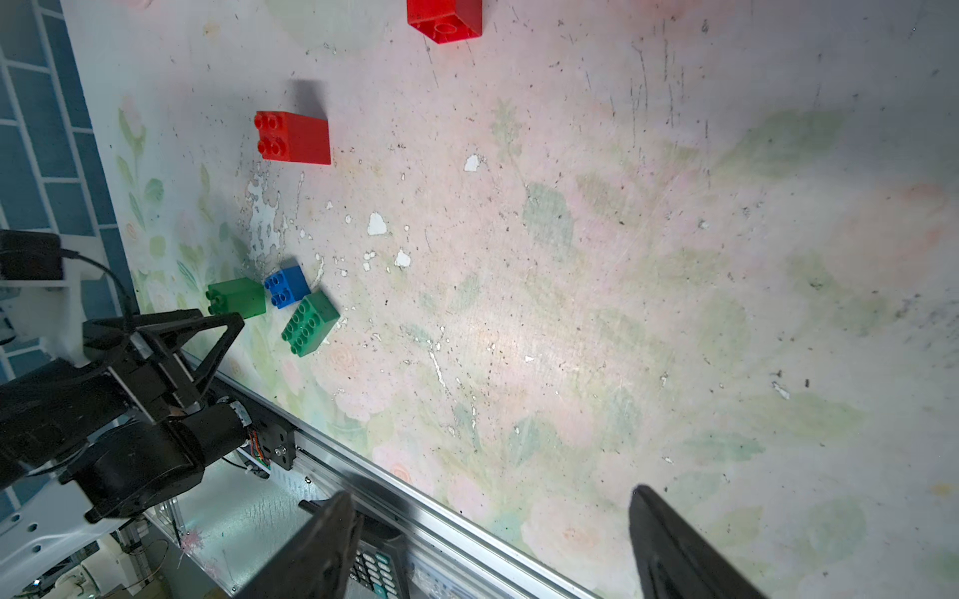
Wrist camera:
- From which side should air be blown at the blue square brick at [287, 288] to move it toward the photo's middle, right or left?
= left
- On which side of the green brick at [314, 319], left or right as the camera sees it, should a brace go so it doesn't tip when the gripper pulls it sideways?
= right
